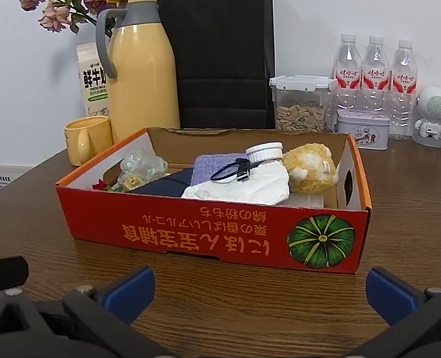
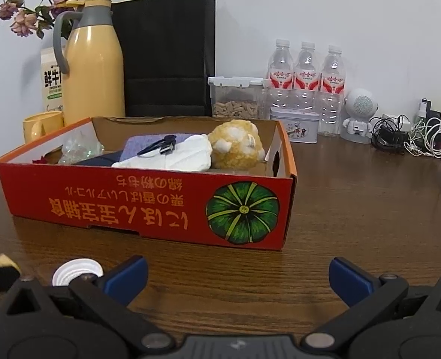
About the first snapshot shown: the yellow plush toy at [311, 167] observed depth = 31.3cm
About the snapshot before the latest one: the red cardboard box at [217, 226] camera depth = 29.1cm
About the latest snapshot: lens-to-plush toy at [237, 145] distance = 26.9cm
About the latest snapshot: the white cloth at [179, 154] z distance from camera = 26.5cm
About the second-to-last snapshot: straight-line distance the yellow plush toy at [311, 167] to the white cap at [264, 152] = 5.5cm
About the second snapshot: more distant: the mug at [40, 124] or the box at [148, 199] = The mug
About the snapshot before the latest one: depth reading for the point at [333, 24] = 62.8cm
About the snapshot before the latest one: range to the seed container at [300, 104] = 59.8cm
